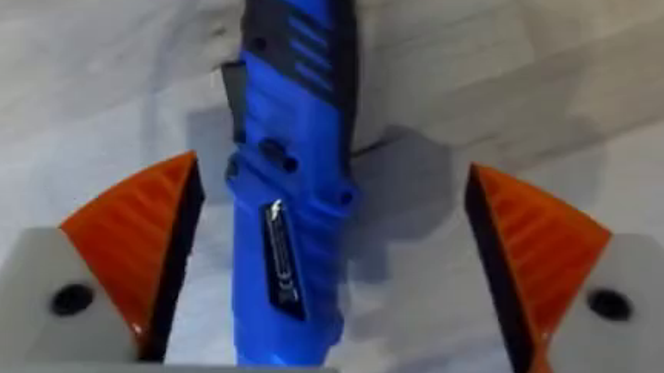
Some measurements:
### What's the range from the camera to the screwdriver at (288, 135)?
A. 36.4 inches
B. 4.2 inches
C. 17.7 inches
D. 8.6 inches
D

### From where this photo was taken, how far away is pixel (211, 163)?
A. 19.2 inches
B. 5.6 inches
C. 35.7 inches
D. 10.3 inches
D

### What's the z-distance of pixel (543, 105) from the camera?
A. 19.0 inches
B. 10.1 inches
B

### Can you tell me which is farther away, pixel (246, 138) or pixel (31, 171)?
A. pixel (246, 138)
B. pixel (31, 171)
B

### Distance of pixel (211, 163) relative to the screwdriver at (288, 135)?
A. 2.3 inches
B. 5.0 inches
A

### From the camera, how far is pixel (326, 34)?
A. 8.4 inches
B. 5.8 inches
A

